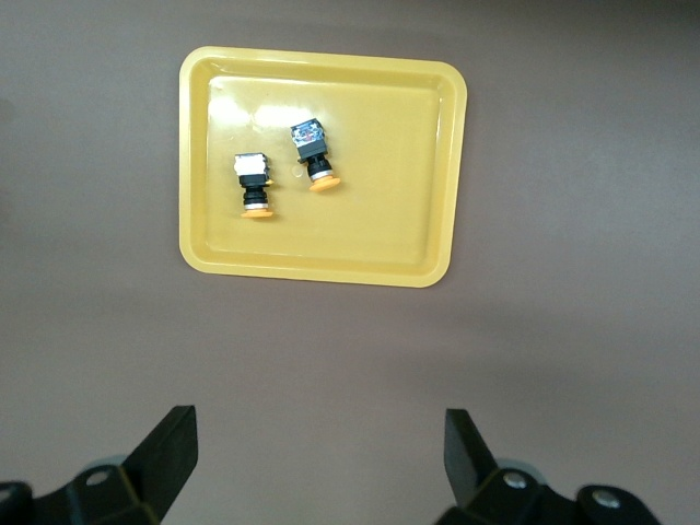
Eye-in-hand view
**Any idea how wide the yellow tray is? A rough figure will do.**
About 13 inches.

**Can you tell how far the yellow tray is from the camera? A rough figure will do.**
Close to 21 inches.

